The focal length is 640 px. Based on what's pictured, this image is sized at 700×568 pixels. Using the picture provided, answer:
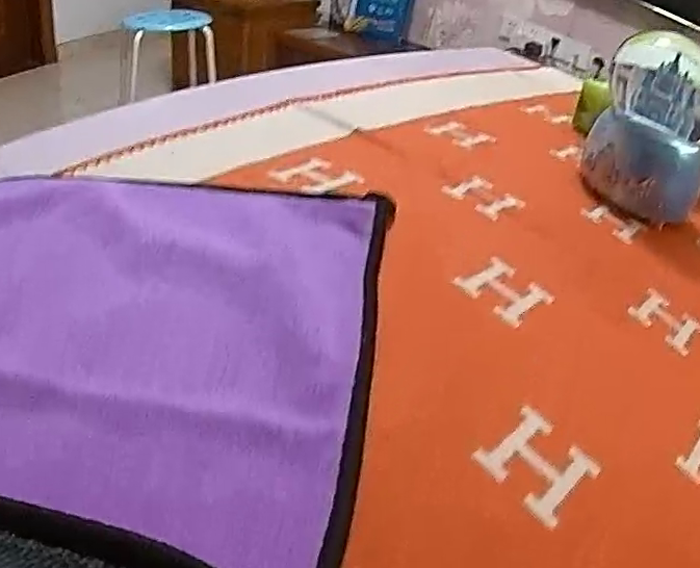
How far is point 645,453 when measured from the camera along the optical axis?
0.876 feet

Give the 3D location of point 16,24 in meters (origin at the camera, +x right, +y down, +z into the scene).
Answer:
(-1.712, -1.580, 3.006)

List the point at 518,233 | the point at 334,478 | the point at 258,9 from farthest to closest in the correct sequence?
the point at 258,9 → the point at 518,233 → the point at 334,478

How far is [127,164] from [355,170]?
155 millimetres

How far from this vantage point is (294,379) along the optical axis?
0.845ft

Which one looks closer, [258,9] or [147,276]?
[147,276]

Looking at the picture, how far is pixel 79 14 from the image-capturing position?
3.218 meters

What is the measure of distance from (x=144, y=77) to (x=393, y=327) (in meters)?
2.873

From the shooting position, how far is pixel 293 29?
2.424m

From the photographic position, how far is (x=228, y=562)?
186 millimetres

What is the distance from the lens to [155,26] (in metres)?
1.975

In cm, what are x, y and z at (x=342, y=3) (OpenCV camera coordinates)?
(0.9, -118.6, 248.7)

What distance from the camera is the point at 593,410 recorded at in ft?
0.931

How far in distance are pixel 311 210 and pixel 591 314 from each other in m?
0.169

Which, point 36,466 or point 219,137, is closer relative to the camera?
point 36,466

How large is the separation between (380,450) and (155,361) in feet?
0.327

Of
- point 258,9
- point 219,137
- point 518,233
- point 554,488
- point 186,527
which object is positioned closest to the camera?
point 186,527

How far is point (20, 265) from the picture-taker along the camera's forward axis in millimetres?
300

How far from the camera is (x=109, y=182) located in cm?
37.9

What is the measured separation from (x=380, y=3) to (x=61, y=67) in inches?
68.34

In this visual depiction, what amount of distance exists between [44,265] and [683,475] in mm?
330

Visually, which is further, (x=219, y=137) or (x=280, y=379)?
(x=219, y=137)

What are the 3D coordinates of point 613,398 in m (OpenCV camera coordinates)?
(0.131, 0.049, 0.293)
